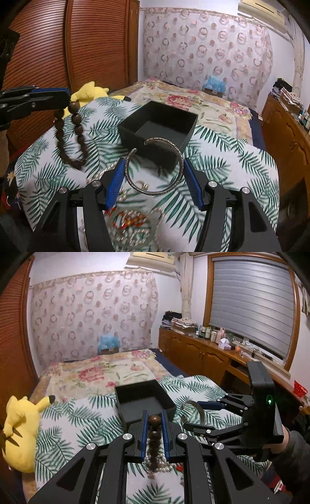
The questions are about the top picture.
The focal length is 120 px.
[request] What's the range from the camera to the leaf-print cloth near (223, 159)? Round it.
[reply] 23 centimeters.
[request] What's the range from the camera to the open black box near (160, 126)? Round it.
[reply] 31 centimeters.
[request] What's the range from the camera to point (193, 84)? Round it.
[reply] 190 centimeters.
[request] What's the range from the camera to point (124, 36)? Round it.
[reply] 99 centimeters.
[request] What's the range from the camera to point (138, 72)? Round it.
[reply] 228 centimeters.
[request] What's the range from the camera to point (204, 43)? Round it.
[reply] 141 centimeters.
